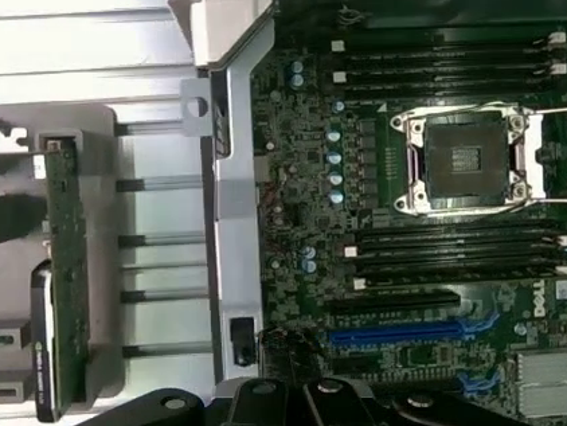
* **pixel (182, 179) camera distance:** 36.9 centimeters
* **pixel (237, 354)/pixel (253, 417) farther from lens:** pixel (237, 354)
* **pixel (45, 418)-pixel (46, 78) closer to camera:** pixel (45, 418)
* **pixel (437, 227) or pixel (58, 247) in front:** pixel (58, 247)
* **dist pixel (182, 179) to pixel (237, 354):** 18.3 centimeters
* **pixel (58, 247) distance from pixel (253, 417):** 23.0 centimeters
